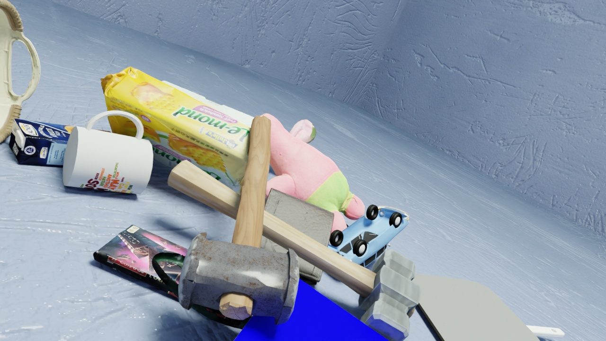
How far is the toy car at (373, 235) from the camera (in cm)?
63.1
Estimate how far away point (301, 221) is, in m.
0.562
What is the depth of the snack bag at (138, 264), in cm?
45.1
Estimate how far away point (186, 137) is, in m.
0.610
